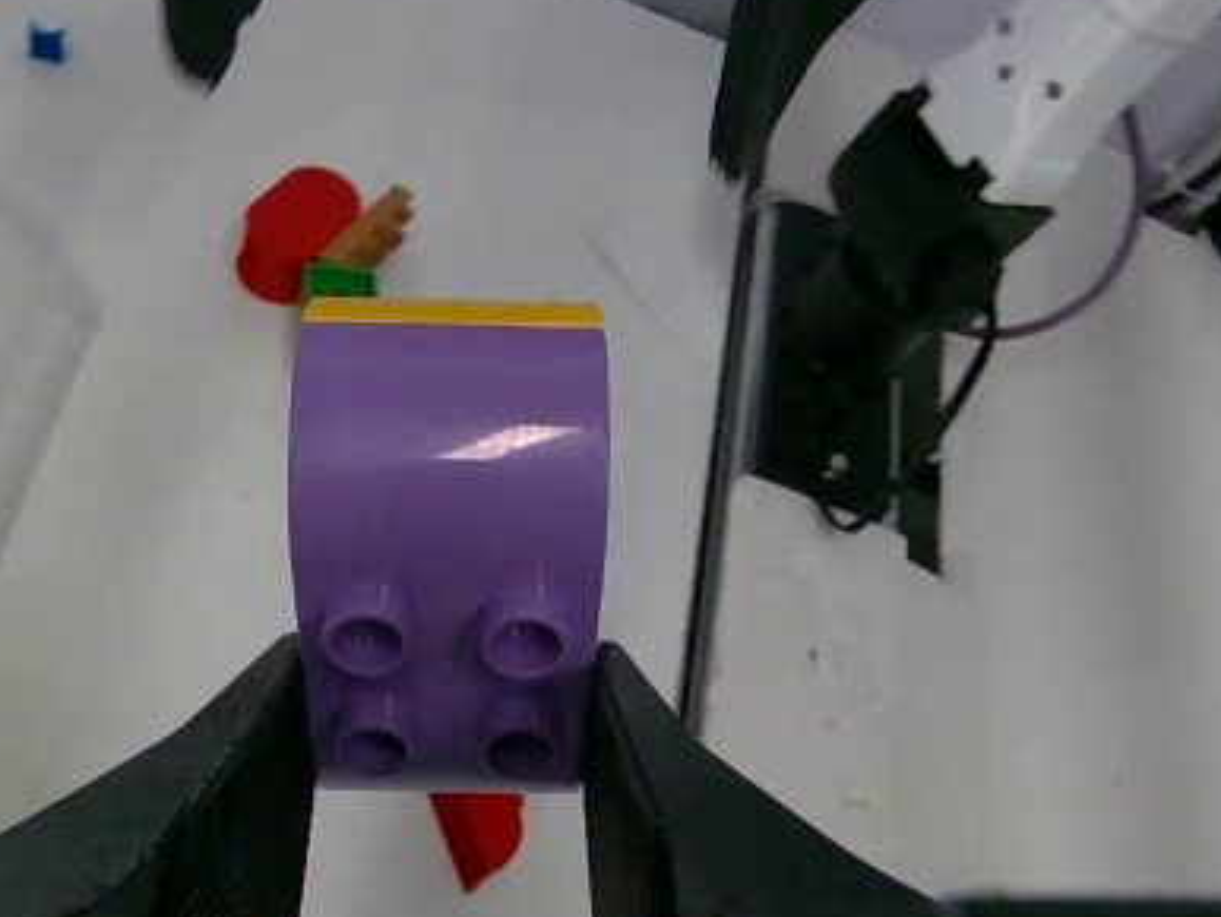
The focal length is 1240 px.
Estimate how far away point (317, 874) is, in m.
0.434
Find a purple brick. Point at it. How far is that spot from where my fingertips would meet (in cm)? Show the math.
Where the fingertips would meet: at (449, 664), depth ≈ 14.9 cm
Purple brick: at (450, 444), depth ≈ 12.4 cm
Forward = object depth - fingertip depth = 12.4 - 14.9 = -2.5 cm
Right of the fingertips ≈ 0.1 cm
Down from the fingertips ≈ -2.5 cm
Straight-line distance = sqrt(forward^2 + right^2 + down^2) = sqrt((-2.5)^2 + 0.1^2 + (-2.5)^2) = 3.5 cm
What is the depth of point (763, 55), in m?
0.168
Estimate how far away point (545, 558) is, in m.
0.125
